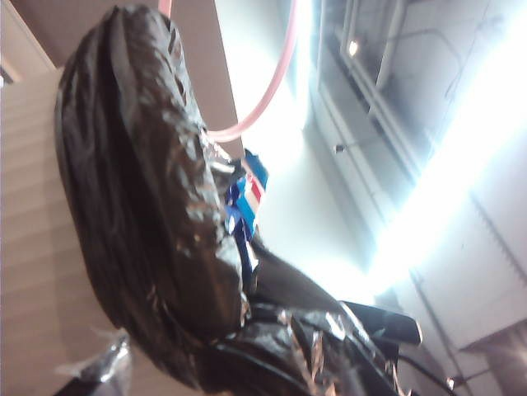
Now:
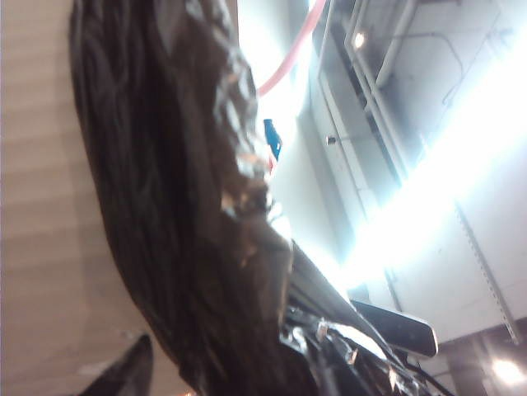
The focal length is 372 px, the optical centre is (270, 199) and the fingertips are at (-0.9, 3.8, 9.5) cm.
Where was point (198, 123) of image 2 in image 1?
[155, 187]
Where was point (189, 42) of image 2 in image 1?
[144, 125]
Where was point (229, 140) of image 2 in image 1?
[179, 196]
